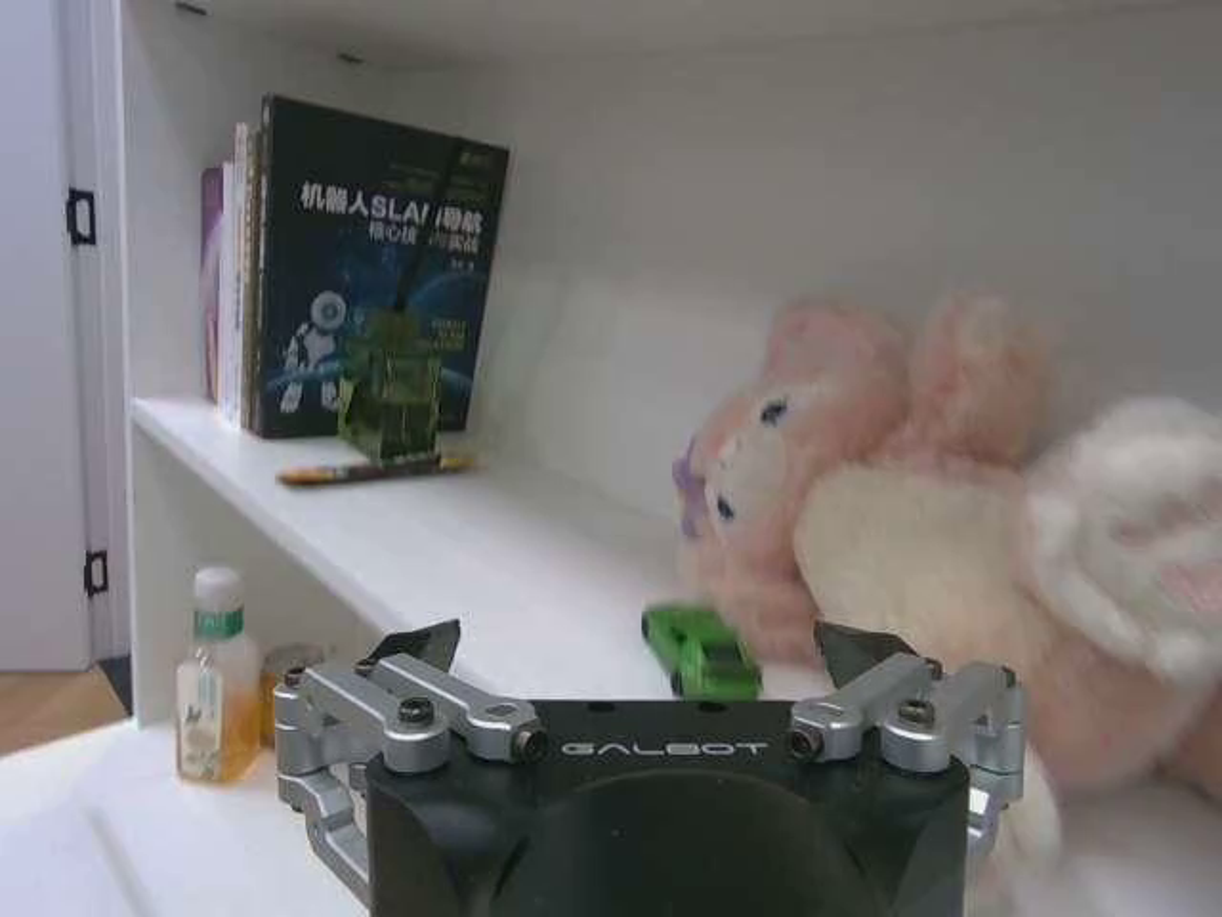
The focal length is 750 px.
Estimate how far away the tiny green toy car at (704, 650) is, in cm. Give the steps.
True size: about 3.6 cm
Endpoints: (667, 673), (735, 633)
Size in pixels = sqrt((735 - 667)^2 + (673 - 633)^2) = 79 px
Depth = focal length * true size / size in pixels = 750 * 3.6 / 79 = 34.2 cm
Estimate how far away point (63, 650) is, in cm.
197.4
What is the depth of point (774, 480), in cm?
37.3
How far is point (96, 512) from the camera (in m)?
1.945
